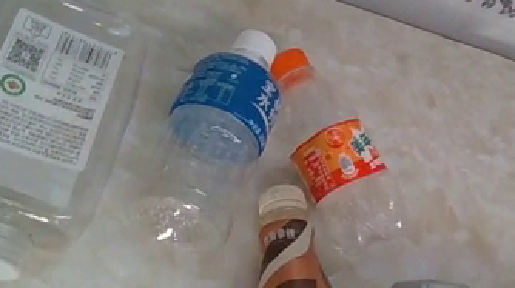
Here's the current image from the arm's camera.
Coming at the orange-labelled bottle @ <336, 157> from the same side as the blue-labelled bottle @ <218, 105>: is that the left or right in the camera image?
Left
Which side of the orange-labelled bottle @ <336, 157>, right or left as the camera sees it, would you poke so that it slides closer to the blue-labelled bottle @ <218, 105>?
Right
